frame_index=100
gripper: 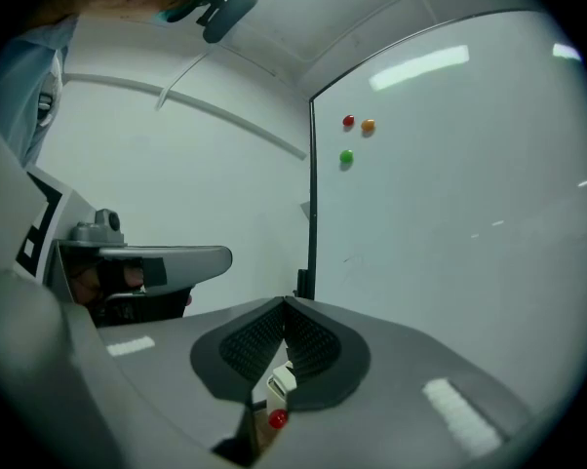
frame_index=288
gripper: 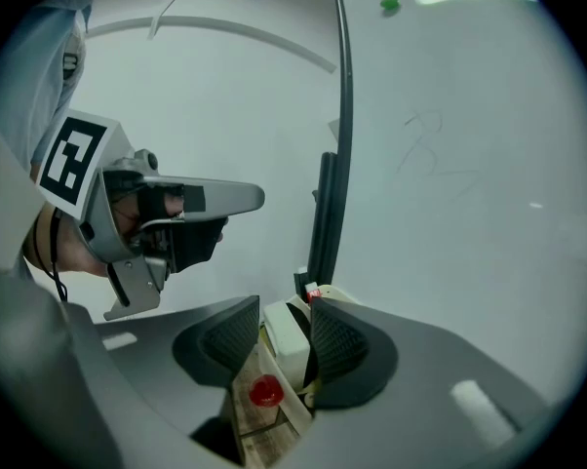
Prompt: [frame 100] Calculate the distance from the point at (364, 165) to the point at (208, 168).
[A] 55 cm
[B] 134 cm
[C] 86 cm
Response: [C] 86 cm

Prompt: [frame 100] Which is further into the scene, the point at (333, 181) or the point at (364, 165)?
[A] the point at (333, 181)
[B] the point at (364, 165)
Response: [A] the point at (333, 181)

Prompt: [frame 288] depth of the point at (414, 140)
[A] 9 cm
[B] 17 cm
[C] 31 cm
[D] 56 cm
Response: [A] 9 cm

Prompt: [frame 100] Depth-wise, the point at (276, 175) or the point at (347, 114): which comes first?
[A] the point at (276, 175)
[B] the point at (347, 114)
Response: [B] the point at (347, 114)

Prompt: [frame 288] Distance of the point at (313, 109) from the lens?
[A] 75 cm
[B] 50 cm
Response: [A] 75 cm

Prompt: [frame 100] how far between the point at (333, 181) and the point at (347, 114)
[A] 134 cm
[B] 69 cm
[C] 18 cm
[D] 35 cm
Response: [C] 18 cm

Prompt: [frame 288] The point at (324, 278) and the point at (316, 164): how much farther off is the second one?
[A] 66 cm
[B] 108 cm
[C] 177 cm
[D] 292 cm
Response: [A] 66 cm

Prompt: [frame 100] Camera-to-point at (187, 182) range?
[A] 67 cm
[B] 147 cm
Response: [A] 67 cm

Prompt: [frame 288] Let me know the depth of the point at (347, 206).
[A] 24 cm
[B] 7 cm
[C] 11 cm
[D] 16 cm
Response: [D] 16 cm

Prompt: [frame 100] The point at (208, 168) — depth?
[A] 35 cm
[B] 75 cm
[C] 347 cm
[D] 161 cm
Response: [B] 75 cm

